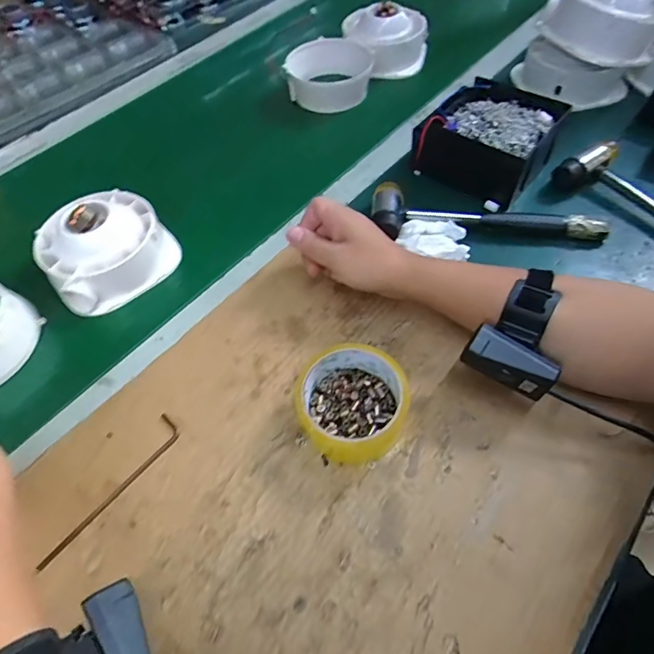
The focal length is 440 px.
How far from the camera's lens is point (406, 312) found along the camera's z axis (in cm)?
44.4

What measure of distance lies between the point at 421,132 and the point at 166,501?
472mm

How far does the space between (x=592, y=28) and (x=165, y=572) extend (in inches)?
28.93

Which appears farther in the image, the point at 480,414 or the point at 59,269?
the point at 59,269

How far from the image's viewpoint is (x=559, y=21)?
22.75 inches

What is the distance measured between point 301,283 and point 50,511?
0.298 m

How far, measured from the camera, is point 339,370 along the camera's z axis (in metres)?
0.407

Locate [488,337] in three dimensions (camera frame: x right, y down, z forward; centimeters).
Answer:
(13.0, 0.8, 36.2)

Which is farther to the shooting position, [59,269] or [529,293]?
[59,269]

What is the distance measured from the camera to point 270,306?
45.8 centimetres

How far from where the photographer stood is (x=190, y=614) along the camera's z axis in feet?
1.049

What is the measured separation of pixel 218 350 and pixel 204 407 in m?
0.059

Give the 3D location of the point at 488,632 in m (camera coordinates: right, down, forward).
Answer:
(0.108, 0.204, 0.304)

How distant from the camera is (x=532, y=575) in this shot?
32.0cm

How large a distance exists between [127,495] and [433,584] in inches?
9.71

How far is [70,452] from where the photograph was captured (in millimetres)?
381

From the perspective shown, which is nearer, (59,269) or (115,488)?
(115,488)

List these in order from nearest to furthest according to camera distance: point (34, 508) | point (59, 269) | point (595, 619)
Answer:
point (595, 619), point (34, 508), point (59, 269)

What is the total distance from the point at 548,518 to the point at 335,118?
1.982 feet

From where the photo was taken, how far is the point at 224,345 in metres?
0.435

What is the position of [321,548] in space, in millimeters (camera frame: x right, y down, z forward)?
(-4, 168, 341)

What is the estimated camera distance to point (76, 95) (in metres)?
0.720

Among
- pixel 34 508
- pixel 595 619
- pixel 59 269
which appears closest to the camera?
pixel 595 619
